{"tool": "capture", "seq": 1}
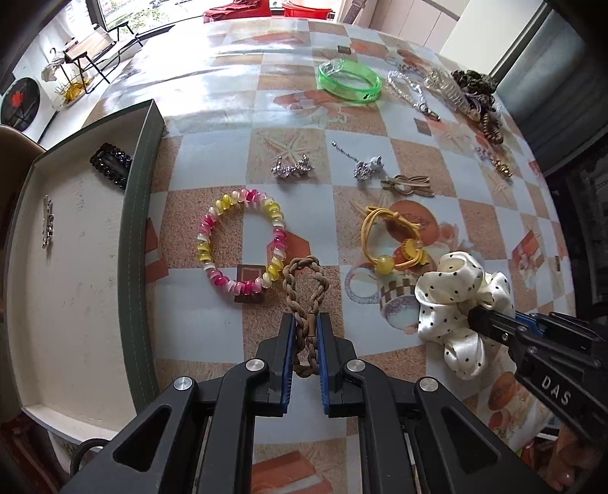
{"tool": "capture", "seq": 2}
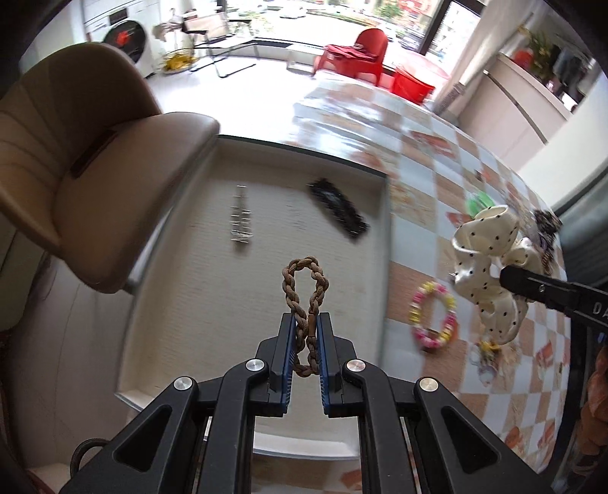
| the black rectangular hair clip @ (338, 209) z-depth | 0.25 meters. |
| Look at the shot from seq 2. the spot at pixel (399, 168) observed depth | 0.31 meters. |
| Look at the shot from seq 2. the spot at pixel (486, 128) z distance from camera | 0.99 meters. |
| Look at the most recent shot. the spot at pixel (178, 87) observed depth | 1.21 meters. |
